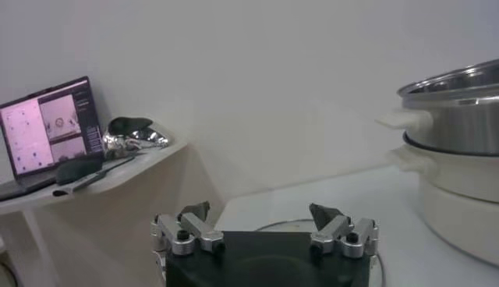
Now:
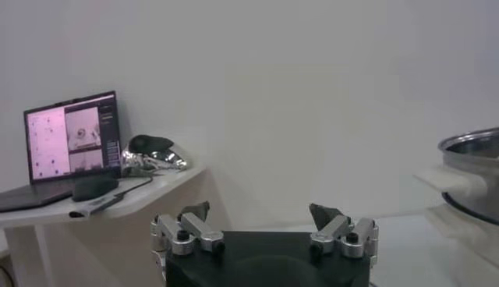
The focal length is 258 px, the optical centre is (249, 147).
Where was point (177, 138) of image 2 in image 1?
[156, 117]
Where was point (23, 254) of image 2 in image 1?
[19, 246]
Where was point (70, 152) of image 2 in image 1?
[51, 143]
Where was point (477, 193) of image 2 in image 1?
[425, 126]
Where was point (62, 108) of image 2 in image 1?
[36, 99]
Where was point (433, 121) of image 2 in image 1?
[401, 74]
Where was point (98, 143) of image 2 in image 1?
[78, 131]
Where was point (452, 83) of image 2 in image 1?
[417, 35]
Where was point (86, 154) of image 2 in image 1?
[67, 143]
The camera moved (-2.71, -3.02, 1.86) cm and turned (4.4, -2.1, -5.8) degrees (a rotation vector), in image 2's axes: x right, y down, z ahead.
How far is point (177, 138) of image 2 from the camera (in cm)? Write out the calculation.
Match in image 1: (156, 117)
Lens distortion: small
With the camera's turn undone = (156, 117) rotated by (-4.4, 2.1, 5.8) degrees = (170, 129)
Disparity in y = 129 - 138 = -9 px, too small to triangulate
Depth by eye ≈ 78.2 cm
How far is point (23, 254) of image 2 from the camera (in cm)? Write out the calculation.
Match in image 1: (19, 246)
Lens distortion: small
With the camera's turn undone = (19, 246) rotated by (-4.4, 2.1, 5.8) degrees = (19, 242)
Disparity in y = 242 - 254 = -12 px
Pixels from centre = 242 - 147 = 95 px
Depth = (focal length * move down - pixels from centre * move ahead) / disparity = (258 * (-3.02) - 95 * 1.86) / (-12) = (-779.16 - 176.7) / (-12) = -955.86 / (-12) = 79.7 cm
